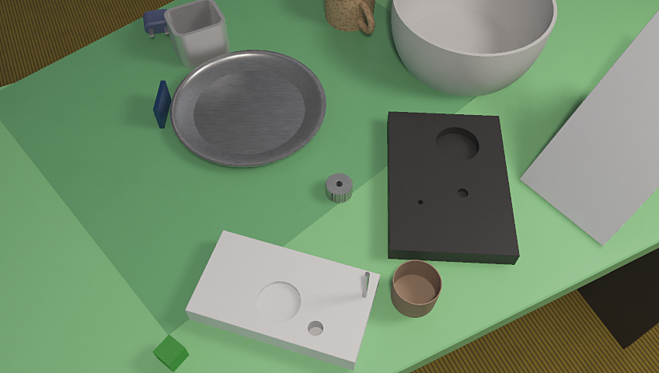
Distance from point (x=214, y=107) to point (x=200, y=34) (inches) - 4 inches
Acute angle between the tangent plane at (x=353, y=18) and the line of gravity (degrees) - 0 degrees
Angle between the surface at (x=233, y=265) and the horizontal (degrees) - 0 degrees
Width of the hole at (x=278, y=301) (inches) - 2 inches
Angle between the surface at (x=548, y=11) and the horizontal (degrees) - 89 degrees
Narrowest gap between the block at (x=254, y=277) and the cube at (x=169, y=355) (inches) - 1 inch
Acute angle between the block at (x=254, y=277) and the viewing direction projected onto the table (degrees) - 73 degrees
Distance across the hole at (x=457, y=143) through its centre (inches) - 2 inches
